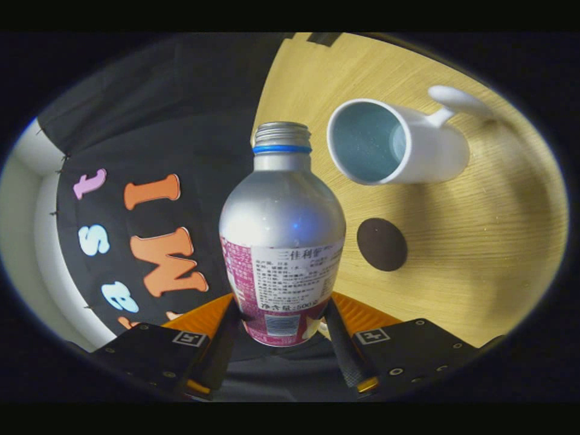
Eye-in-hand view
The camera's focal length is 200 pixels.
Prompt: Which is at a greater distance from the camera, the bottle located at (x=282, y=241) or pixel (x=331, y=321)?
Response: Pixel (x=331, y=321)

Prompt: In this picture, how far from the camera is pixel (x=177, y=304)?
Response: About 0.552 metres

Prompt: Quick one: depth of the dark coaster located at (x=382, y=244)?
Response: About 0.202 metres

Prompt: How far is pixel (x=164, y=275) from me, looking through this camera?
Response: About 0.535 metres

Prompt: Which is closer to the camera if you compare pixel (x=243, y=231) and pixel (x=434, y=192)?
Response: Pixel (x=243, y=231)

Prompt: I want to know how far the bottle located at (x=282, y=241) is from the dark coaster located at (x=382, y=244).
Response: About 0.166 metres

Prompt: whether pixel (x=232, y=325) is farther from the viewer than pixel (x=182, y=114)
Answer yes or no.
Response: No

